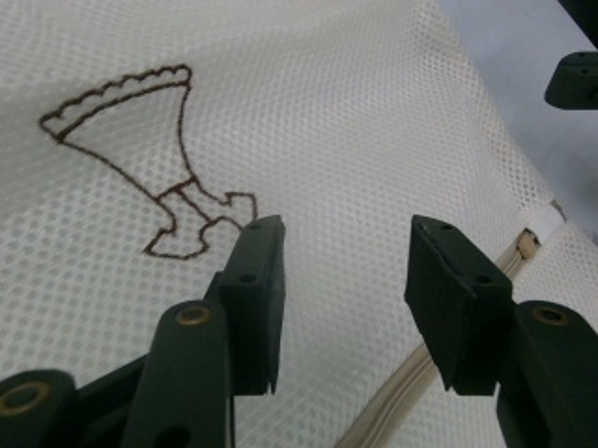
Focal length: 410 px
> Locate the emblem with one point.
(154, 159)
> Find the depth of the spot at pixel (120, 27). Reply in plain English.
It's about 16.2 cm away.
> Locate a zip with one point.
(415, 372)
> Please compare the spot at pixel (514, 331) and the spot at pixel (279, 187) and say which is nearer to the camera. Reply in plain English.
The spot at pixel (514, 331) is nearer the lens.
